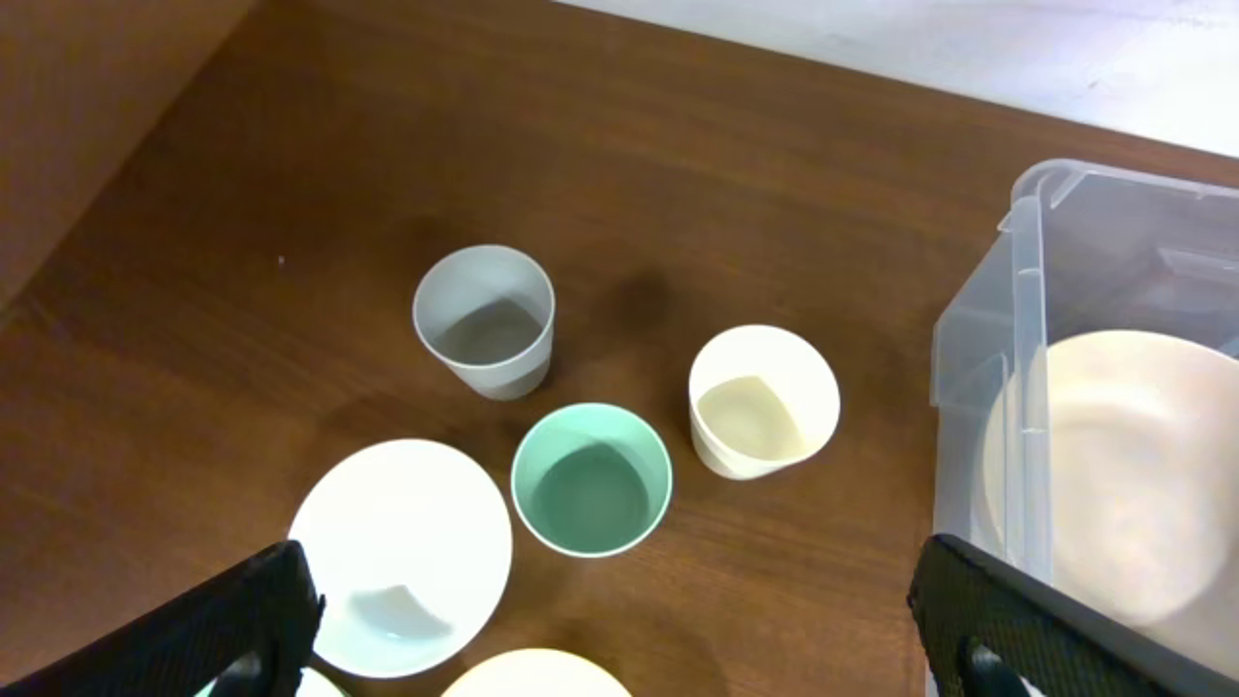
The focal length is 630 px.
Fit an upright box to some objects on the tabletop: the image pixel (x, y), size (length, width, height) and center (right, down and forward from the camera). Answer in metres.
green cup: [591, 479]; [0.081, 0.068, 0.072]; [-0.014, 0.078, 0.357] m
gray cup: [486, 312]; [0.078, 0.078, 0.086]; [-0.075, -0.007, 0.389] m

